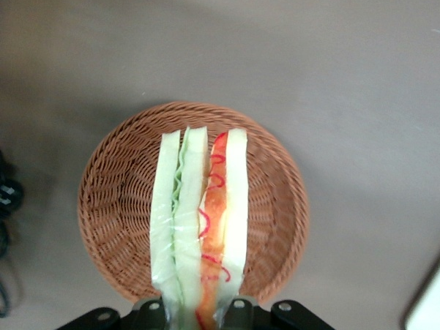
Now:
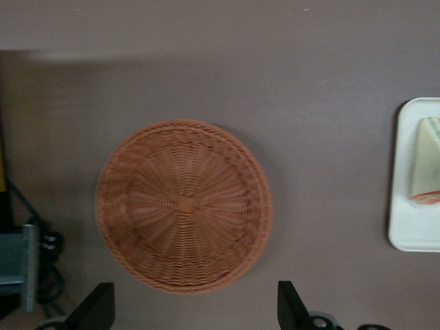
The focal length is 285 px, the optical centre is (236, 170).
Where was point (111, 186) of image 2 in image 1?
[112, 158]
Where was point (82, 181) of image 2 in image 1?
[74, 133]
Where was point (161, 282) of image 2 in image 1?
[134, 293]
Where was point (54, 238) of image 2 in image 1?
[13, 191]
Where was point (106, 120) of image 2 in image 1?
[132, 68]
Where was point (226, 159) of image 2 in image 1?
[265, 176]
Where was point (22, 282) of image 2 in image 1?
out of view
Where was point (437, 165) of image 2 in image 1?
out of view
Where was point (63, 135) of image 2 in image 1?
[68, 65]
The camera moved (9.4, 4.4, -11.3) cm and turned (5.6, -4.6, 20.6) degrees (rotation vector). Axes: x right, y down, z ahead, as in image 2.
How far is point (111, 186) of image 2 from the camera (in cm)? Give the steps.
Same point in image 1: (112, 158)
Lens distortion: small
With the camera's turn undone = (112, 158) rotated by (-5.6, 4.6, -20.6) degrees = (146, 225)
Shift in y = 225 − 186 = 39 px
Pixels from centre = 225 − 170 = 55 px
Depth = (focal length × move down − pixels from centre × move ahead) / shift = (285 × 4.4 − 55 × (-11.3)) / 39 = (1254 − (-621.5)) / 39 = 1875.5 / 39 = 48.1 cm
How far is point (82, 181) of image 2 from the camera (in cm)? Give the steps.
Same point in image 1: (74, 133)
Lens distortion: small
With the camera's turn undone = (74, 133) rotated by (-5.6, 4.6, -20.6) degrees = (105, 214)
Shift in y = 214 − 181 = 33 px
Pixels from centre = 214 − 170 = 44 px
Depth = (focal length × move down − pixels from centre × move ahead) / shift = (285 × 4.4 − 44 × (-11.3)) / 33 = (1254 − (-497.2)) / 33 = 1751.2 / 33 = 53.1 cm
